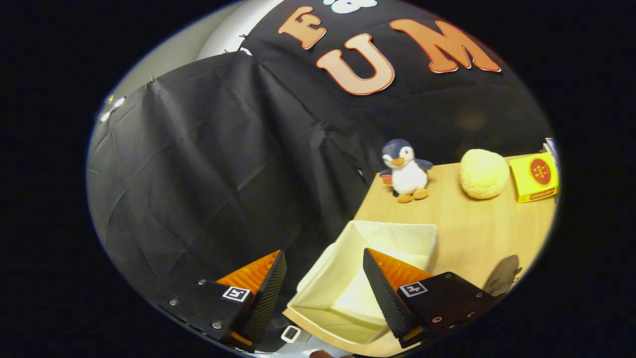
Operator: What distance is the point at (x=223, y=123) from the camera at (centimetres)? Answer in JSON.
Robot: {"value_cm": 66.9}
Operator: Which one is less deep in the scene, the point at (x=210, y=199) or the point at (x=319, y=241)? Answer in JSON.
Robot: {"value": "point at (x=210, y=199)"}
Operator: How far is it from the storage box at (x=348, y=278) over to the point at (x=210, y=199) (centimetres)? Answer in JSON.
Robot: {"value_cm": 65.3}
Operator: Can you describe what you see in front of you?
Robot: I see a light wooden table with a penguin plush, a round pale yellow object, a yellow box with a red design and an open cream-coloured bin near my gripper. Black fabric hangs behind and beside the table, with large orange letters attached to it. My two gripper fingers, with orange inner surfaces, are at the bottom of the view.
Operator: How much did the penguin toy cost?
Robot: I can't tell its price from the photo.
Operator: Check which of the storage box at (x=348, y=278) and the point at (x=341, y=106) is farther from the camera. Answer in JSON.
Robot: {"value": "point at (x=341, y=106)"}
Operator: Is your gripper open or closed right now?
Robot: It's open.
